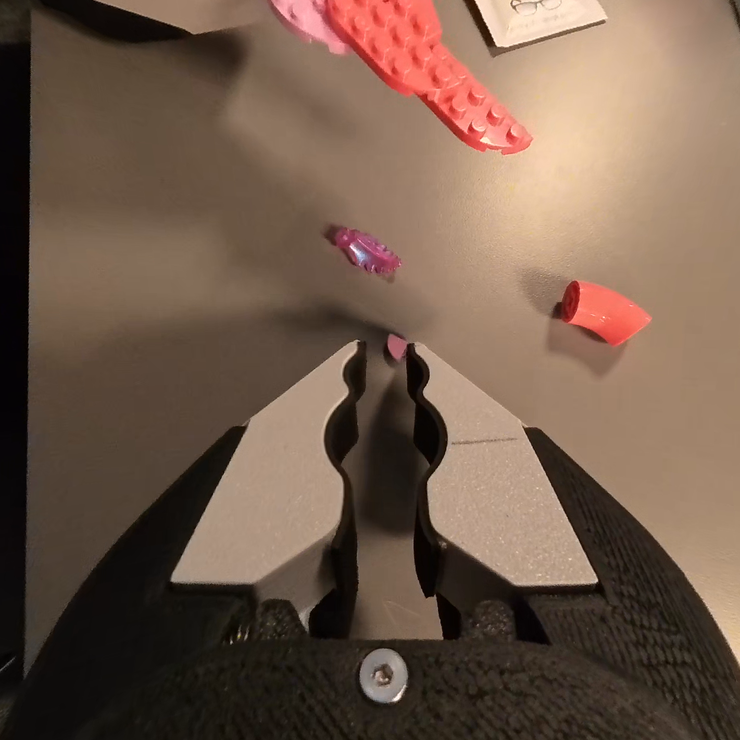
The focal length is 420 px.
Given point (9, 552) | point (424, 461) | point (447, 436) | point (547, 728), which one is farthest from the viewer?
point (9, 552)

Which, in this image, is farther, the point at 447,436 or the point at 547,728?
the point at 447,436

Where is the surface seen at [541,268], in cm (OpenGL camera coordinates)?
(6.8, 4.0, -16.3)

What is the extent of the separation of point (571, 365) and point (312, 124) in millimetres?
144

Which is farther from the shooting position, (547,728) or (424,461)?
(424,461)

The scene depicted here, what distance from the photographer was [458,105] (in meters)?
0.115

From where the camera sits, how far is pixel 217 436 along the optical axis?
15.0 cm

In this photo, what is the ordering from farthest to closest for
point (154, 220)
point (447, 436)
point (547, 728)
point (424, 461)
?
1. point (154, 220)
2. point (424, 461)
3. point (447, 436)
4. point (547, 728)

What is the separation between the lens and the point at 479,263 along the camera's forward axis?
164mm

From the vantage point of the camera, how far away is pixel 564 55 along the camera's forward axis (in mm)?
187

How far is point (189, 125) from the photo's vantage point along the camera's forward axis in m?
0.182

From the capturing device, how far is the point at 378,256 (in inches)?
6.34

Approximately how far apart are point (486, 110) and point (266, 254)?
92 millimetres

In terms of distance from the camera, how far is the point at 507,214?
0.169m

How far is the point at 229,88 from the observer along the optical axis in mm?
186

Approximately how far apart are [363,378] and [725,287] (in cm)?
14.8

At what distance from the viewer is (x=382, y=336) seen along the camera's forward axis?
0.158 m

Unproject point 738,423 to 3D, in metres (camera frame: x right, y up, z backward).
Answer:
(0.134, -0.019, -0.146)

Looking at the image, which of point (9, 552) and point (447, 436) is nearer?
point (447, 436)

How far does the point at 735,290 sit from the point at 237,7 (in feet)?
0.678

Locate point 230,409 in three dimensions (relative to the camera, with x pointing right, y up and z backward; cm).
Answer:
(-4.9, -1.4, -15.3)

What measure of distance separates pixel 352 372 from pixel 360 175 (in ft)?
0.316
